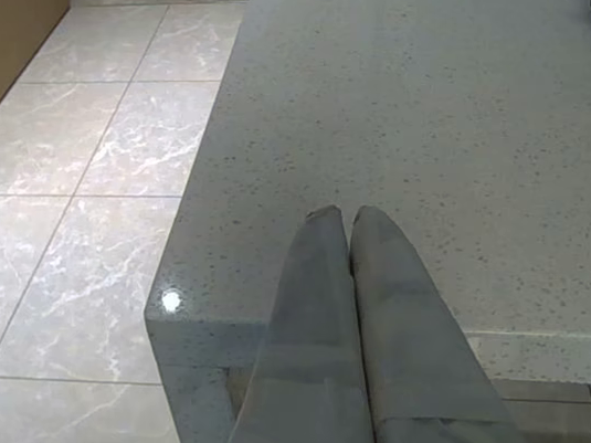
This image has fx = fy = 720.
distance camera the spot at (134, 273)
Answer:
65.7 inches
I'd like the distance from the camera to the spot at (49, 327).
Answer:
60.8 inches
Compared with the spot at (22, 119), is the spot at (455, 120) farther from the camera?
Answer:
no
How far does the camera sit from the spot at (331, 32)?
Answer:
25.3 inches
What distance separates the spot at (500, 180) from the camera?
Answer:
18.3 inches
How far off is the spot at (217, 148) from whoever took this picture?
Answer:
20.0 inches
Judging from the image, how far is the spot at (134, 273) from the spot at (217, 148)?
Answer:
48.0 inches
